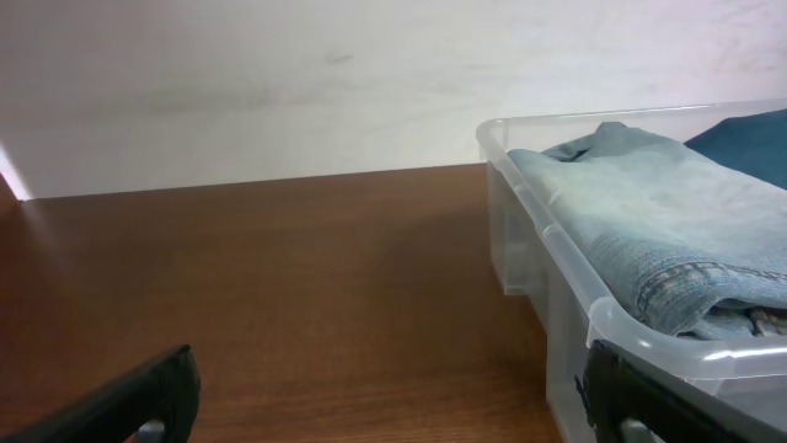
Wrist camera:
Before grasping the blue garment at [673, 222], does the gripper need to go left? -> No
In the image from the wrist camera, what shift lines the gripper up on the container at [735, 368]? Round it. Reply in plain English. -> 12 cm right and 3 cm down to line up with the container.
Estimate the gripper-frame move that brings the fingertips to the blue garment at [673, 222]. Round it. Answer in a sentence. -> In the gripper's own frame, the offset from the fingertips to the blue garment at [673, 222] is 15 cm right, 2 cm down and 12 cm forward.
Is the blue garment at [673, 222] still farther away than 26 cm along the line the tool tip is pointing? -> No
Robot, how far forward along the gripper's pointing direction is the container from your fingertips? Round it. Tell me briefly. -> The container: 3 cm.
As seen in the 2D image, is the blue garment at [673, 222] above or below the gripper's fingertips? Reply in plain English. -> In the 2D image, the blue garment at [673, 222] is above the gripper's fingertips.
